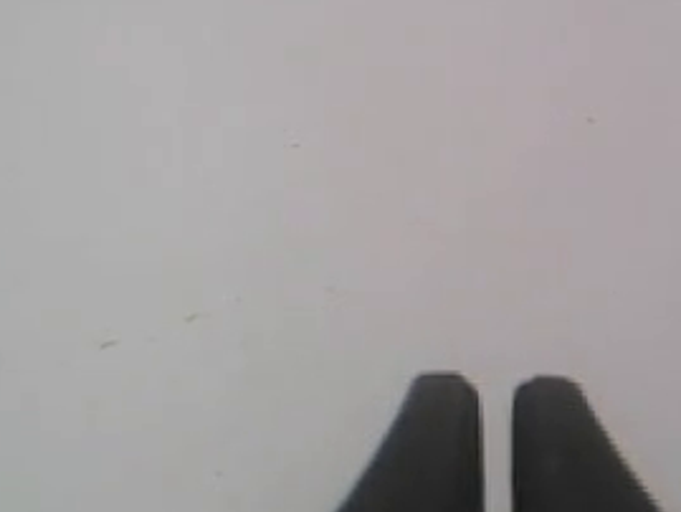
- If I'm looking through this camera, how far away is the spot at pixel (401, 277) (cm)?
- About 38.0 cm.
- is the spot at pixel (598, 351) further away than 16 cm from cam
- yes
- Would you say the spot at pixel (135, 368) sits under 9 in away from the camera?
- no
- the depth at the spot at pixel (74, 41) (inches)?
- I'd estimate 19.7 in.
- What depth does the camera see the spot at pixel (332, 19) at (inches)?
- Looks like 19.6 in.
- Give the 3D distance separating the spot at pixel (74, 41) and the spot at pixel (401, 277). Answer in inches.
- About 7.6 in, straight-line.
